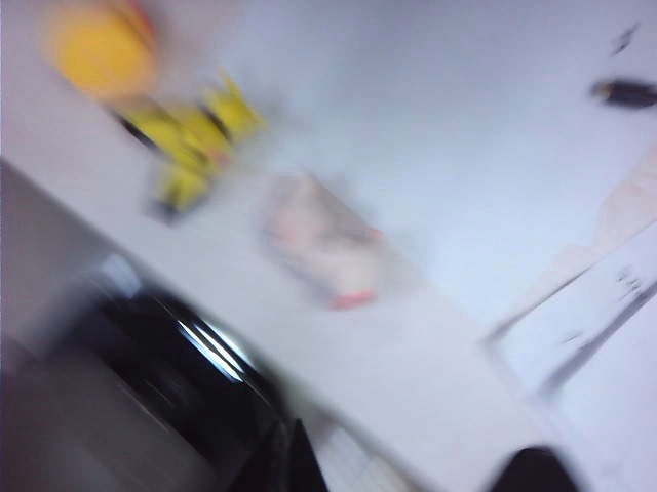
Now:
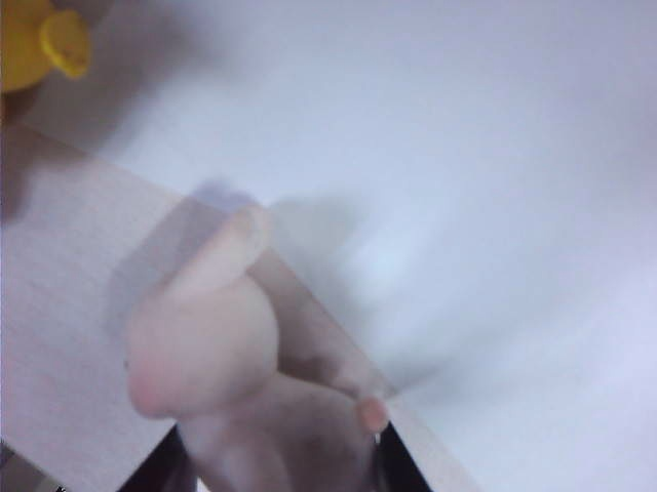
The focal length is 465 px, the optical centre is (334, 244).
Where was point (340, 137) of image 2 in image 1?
[341, 135]
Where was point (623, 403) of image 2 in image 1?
[494, 231]
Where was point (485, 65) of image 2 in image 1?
[391, 100]
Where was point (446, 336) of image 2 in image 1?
[403, 212]
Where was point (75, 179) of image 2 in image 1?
[235, 169]
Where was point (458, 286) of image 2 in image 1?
[402, 187]
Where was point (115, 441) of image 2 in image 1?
[253, 295]
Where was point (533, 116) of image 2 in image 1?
[414, 114]
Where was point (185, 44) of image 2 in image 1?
[278, 111]
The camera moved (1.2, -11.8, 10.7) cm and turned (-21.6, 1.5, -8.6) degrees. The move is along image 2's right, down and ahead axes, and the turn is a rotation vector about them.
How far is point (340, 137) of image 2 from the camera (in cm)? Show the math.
In image 1: (341, 135)
Lens distortion: small
Without the rotation = (341, 135) rotated by (21.6, -1.5, 8.6) degrees = (363, -76)
Shift in y = -76 - 137 = -213 px
Pixels from centre = -76 - 244 = -320 px
Depth = (focal length × move down - pixels from centre × move ahead) / shift = (465 × (-11.8) - (-320) × 10.7) / (-213) = (-5487 - (-3424)) / (-213) = -2063 / (-213) = 9.7 cm
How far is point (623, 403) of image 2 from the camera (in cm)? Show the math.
In image 1: (494, 231)
Lens distortion: small
Without the rotation = (494, 231) rotated by (21.6, -1.5, 8.6) degrees = (506, 73)
Shift in y = 73 - 403 = -330 px
Pixels from centre = 73 - 244 = -171 px
Depth = (focal length × move down - pixels from centre × move ahead) / shift = (465 × (-11.8) - (-171) × 10.7) / (-330) = (-5487 - (-1829.7)) / (-330) = -3657.3 / (-330) = 11.1 cm
